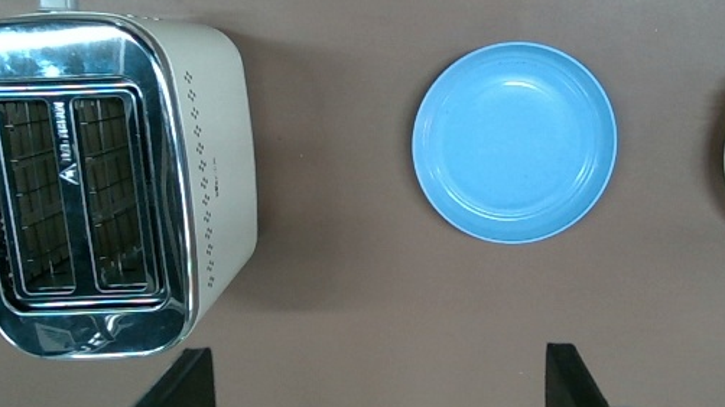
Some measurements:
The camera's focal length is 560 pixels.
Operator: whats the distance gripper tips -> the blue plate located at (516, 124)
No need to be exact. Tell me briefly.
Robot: 41 centimeters, roughly.
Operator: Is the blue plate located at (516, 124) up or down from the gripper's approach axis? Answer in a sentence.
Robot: Go up.
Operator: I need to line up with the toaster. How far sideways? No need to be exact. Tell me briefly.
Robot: About 22 centimeters to the left, I think.
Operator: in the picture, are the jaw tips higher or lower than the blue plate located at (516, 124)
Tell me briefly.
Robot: In the picture, the jaw tips appear lower than the blue plate located at (516, 124).
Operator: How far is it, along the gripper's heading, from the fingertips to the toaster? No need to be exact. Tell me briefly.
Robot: About 24 centimeters, forward only.
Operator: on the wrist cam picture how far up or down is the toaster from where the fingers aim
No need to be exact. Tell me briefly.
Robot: Target offset 5 centimeters up.
